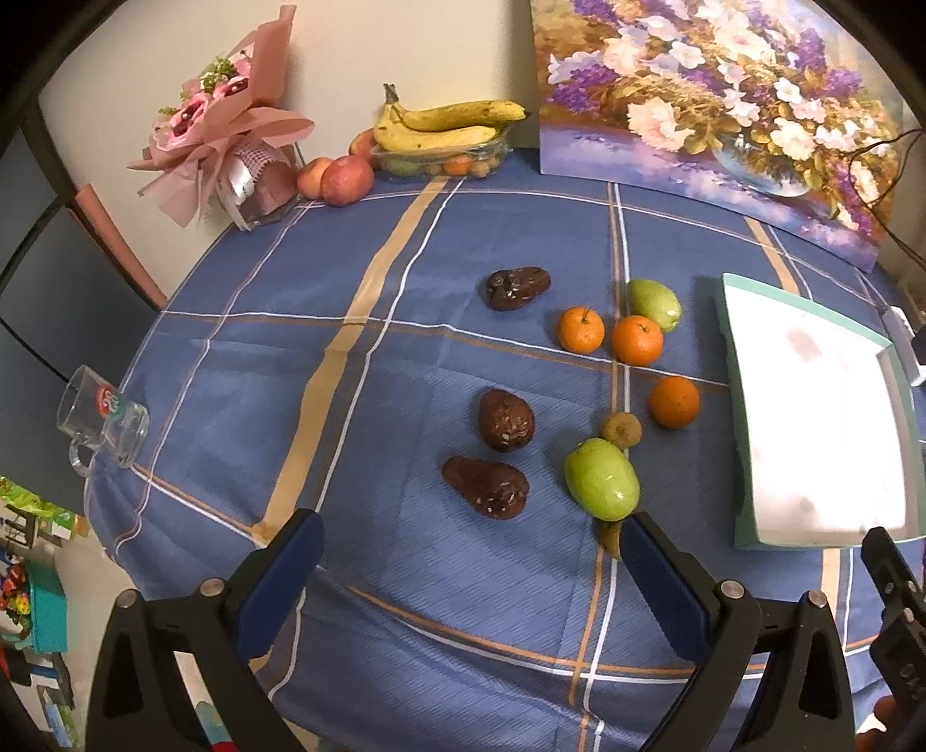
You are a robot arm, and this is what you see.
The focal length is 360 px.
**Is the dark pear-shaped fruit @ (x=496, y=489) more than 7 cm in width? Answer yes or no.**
no

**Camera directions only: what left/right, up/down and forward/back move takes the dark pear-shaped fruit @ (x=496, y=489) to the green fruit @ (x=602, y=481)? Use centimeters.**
right by 5.7, then up by 0.6, then back by 1.4

